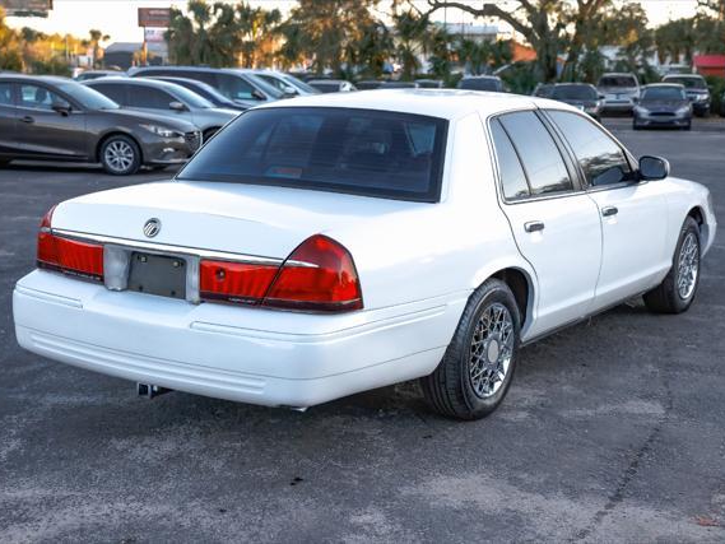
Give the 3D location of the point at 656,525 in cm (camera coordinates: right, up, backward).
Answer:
(105, -91, -402)

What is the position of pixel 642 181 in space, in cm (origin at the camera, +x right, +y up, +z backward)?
(169, 55, -677)

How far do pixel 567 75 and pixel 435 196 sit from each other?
151ft

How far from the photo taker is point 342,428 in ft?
16.5

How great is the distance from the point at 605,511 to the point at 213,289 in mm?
1703

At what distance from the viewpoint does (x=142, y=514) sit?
4060 mm

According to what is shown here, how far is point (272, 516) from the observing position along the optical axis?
4.04m

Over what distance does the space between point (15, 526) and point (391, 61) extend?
5115cm

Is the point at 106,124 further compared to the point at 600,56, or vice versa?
the point at 600,56

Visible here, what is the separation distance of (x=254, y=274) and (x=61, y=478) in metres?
1.12

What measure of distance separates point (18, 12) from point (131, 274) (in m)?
56.2

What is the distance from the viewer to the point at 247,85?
23636 millimetres

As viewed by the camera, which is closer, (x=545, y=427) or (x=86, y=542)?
(x=86, y=542)

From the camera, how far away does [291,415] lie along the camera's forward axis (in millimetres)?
5169

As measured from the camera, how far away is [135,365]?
4473 mm

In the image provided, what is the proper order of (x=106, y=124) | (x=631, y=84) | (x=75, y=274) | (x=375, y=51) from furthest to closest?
(x=375, y=51)
(x=631, y=84)
(x=106, y=124)
(x=75, y=274)

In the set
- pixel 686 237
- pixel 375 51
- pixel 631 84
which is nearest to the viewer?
pixel 686 237

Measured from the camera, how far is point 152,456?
4.65 meters

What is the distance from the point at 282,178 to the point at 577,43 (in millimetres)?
45752

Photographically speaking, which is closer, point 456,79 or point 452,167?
point 452,167

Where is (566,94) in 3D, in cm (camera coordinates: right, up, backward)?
(624, 542, -3430)

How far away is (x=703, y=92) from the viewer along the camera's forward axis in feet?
141

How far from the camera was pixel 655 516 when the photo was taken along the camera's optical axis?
13.4 ft
